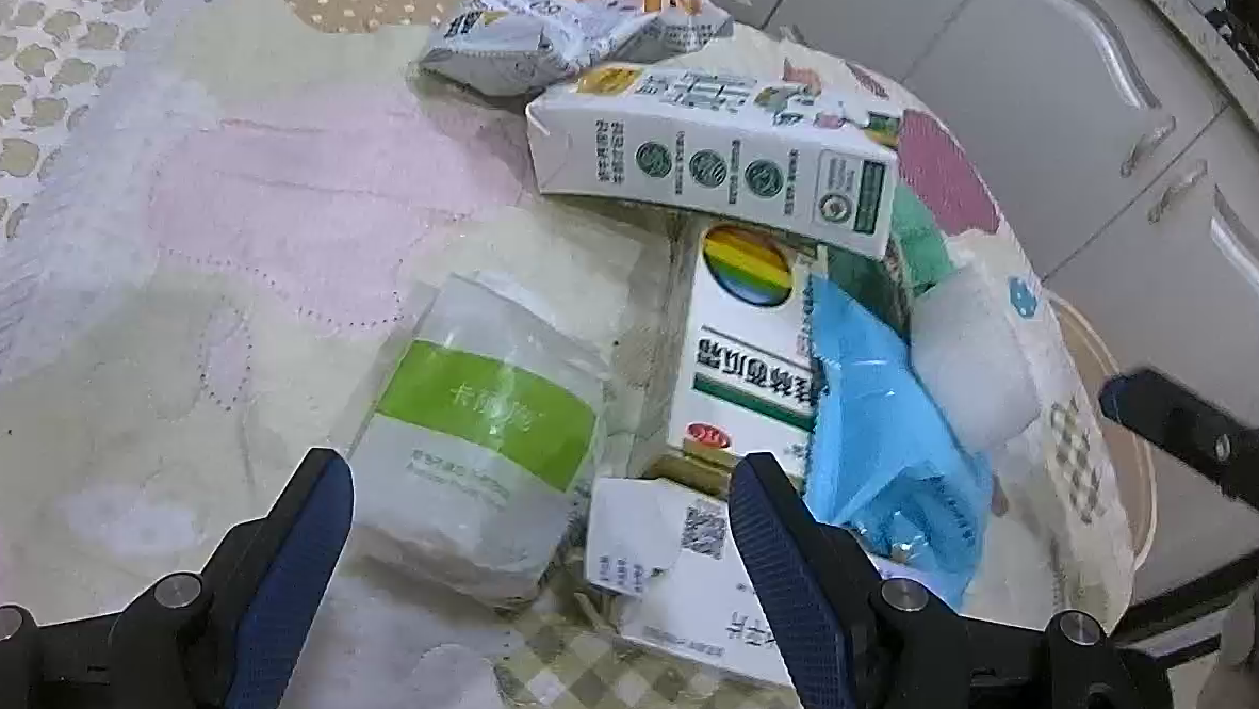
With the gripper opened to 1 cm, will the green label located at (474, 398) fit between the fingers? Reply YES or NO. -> NO
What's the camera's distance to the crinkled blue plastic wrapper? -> about 15.7 cm
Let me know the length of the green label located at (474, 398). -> about 5.1 cm
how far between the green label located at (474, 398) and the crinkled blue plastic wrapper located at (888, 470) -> about 11.3 cm
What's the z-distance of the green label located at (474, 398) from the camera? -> about 15.4 cm
